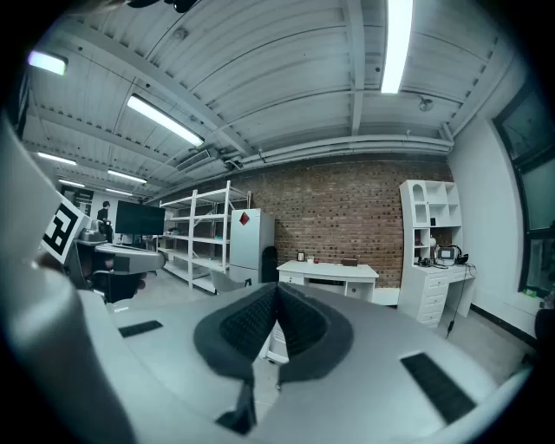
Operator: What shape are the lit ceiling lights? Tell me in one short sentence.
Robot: The ceiling lights are long, thin rectangles.
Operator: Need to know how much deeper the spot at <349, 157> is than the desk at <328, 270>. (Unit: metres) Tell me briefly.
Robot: by 0.42 meters
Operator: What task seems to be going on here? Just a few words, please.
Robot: No clear task; gripper is empty
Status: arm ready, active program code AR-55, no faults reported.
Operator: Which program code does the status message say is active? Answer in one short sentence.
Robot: The active program code is AR-55.
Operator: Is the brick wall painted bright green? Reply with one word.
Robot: No
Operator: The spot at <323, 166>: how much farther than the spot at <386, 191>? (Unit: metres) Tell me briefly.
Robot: Around 0.43 meters deeper.
